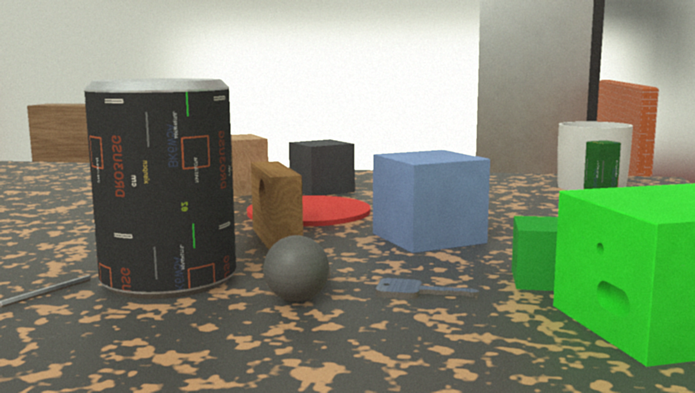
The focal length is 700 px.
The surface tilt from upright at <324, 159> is 0°.
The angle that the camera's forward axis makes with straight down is 79°.
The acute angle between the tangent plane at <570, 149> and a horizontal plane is 89°.
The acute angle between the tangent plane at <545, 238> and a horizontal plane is 90°.
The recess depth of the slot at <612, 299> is 0.6 cm.
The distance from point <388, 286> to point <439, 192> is 9.6 cm.
